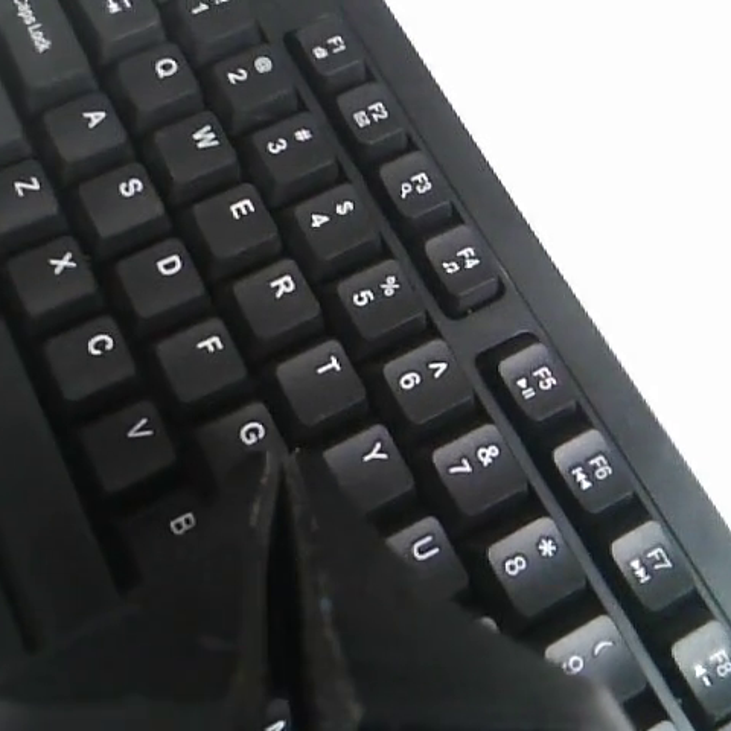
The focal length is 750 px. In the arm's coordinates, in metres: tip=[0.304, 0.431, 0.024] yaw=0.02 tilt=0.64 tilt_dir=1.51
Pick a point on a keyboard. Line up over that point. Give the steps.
Keyboard: pixel (165, 274)
Going straight down, the gripper lands at: (271, 547)
Offset right in the picture ≈ -0.022 m
Offset up in the picture ≈ 0.051 m
Picture right, in the arm's axes = (cos(yaw), sin(yaw)) = (cos(0.02), sin(0.02)) = (1.000, 0.020)
Picture up, in the arm's axes = (-sin(yaw), cos(yaw)) = (-0.020, 1.000)
Move = offset right × picture right + offset up × picture up = -0.022 × (1.000, 0.020) + 0.051 × (-0.020, 1.000) = (-0.023, 0.051) m
New position = tip + move = (0.304, 0.431) + (-0.023, 0.051) = (0.281, 0.482) m
Length of the move = √((-0.023)² + 0.051²) = 0.056 m
Lined up before moving (within 0.02 m)? 0.056 ≥ 0.02, so no
